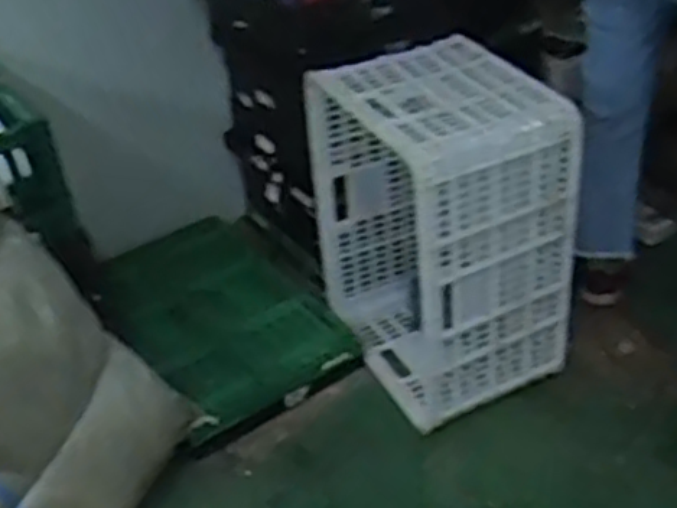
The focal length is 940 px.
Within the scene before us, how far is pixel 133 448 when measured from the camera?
159.1cm

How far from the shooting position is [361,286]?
7.069ft

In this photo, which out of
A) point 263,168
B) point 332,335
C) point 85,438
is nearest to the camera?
point 85,438

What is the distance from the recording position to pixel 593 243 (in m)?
2.093

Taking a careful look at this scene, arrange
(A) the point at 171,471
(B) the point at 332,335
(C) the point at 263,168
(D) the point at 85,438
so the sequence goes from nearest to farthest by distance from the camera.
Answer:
1. (D) the point at 85,438
2. (A) the point at 171,471
3. (B) the point at 332,335
4. (C) the point at 263,168

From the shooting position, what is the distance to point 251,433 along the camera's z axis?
1.975m

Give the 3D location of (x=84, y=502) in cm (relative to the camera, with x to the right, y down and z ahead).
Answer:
(-41.6, 40.8, 155.6)

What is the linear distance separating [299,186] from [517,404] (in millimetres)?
684

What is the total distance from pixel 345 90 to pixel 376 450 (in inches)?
28.09

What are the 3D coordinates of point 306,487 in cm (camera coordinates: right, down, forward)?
(-6.1, 45.2, 182.2)

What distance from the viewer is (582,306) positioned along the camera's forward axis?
2.066 meters

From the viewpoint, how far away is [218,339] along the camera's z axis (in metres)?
2.199

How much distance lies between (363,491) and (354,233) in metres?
0.568

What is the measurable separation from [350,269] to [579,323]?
52.6 cm

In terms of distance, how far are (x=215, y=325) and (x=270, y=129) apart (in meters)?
0.500

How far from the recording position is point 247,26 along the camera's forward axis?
1929 mm

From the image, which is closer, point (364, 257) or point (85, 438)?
point (85, 438)

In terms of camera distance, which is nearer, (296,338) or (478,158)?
(478,158)

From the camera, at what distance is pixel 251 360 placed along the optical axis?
2025 millimetres

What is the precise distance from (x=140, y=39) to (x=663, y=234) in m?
1.311

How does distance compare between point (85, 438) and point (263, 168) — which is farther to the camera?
point (263, 168)

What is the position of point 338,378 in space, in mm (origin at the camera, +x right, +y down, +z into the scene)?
(0, 270, 2025)

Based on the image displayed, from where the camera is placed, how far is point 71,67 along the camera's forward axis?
2151mm
